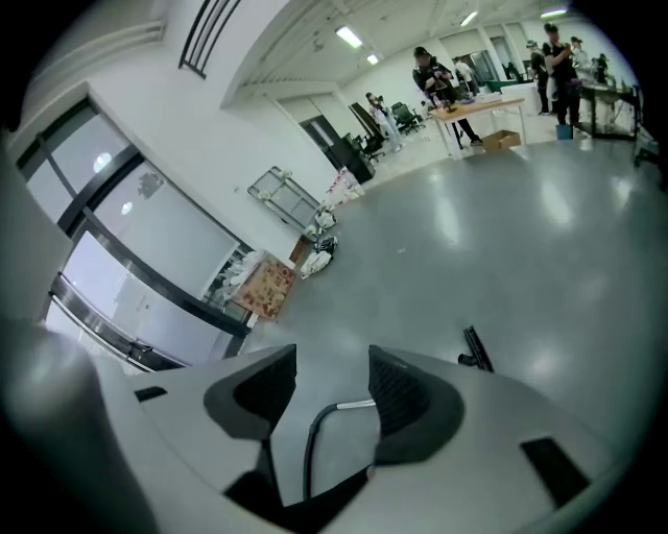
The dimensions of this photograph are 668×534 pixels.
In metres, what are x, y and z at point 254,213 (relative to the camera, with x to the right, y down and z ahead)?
(-0.950, -0.670, 1.759)

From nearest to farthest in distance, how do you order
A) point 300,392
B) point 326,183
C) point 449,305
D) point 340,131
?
point 449,305, point 300,392, point 326,183, point 340,131

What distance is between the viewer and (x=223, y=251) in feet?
5.704

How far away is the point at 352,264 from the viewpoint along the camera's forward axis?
4.471 feet

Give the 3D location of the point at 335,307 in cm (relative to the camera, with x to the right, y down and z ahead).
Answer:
(2.4, 29.4, 117.6)

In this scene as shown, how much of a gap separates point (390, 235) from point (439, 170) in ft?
3.439

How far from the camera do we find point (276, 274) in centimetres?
170.4

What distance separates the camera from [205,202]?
4.603 ft

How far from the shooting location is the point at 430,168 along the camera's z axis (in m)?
1.524

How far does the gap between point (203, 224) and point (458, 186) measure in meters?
2.688

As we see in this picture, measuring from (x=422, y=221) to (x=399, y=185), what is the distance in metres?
0.887

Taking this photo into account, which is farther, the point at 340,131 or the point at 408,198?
the point at 340,131

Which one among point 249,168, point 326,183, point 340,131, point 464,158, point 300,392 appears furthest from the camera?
point 340,131

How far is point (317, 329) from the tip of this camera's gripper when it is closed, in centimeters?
112.2

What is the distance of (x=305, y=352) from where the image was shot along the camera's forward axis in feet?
3.529

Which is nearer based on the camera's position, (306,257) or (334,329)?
(334,329)

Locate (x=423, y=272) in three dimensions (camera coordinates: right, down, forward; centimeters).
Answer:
(54.3, 2.7, 87.2)

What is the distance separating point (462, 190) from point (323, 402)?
1.821 metres

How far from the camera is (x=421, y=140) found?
2.916 metres

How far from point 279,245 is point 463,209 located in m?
1.953

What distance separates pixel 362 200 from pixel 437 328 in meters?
1.874

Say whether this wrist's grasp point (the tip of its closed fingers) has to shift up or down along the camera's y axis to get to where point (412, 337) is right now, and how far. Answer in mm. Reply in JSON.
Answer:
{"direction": "down", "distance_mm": 289}

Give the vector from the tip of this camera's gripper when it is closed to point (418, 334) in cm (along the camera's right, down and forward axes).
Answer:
(42.7, 27.1, 58.5)

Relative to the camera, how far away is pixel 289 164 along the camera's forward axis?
7.112ft

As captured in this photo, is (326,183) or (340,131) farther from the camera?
(340,131)

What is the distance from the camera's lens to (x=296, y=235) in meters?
2.168

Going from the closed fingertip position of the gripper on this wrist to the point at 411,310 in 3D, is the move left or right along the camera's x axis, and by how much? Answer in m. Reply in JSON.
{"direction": "right", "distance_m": 0.434}
